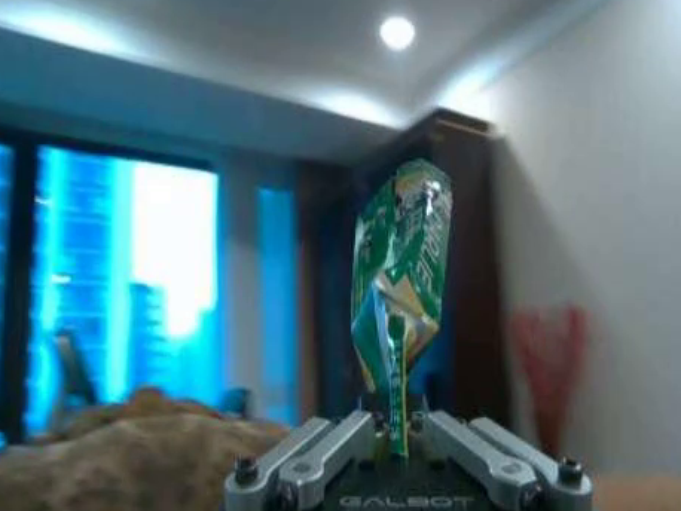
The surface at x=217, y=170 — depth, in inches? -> 137.8 in from the camera.
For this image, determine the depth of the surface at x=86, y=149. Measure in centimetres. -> The surface at x=86, y=149 sits about 302.7 cm away.
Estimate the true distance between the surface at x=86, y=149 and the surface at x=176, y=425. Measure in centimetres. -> Around 202.6 cm, point to point.
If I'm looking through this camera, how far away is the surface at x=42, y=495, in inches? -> It's 51.3 in away.
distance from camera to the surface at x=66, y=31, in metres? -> I'd estimate 2.181 m.
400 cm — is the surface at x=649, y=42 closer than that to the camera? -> Yes
